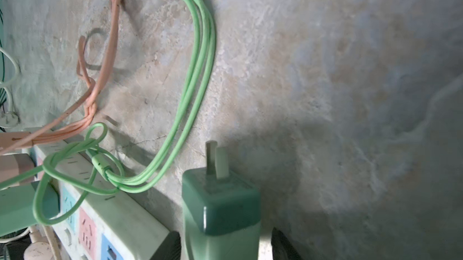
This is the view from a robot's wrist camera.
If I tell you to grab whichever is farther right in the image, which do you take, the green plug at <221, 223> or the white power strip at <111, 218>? the green plug
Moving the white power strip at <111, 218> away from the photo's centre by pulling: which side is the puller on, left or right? left
